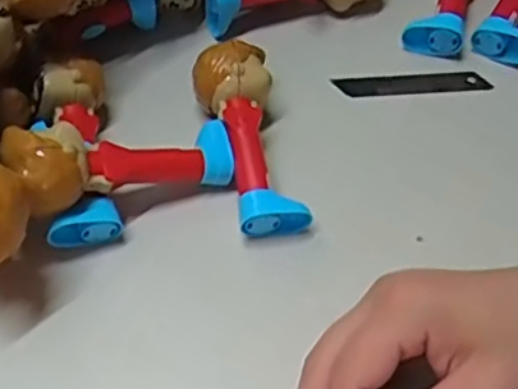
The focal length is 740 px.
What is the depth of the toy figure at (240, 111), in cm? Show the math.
Endpoints: (221, 42), (276, 235)
Actual size ~ 11.3 cm
Apparent size = sqrt((276 - 221)**2 + (235 - 42)**2) = 201 px
Depth = focal length * actual size / apparent size = 740 * 11.3 / 201 = 41.6 cm
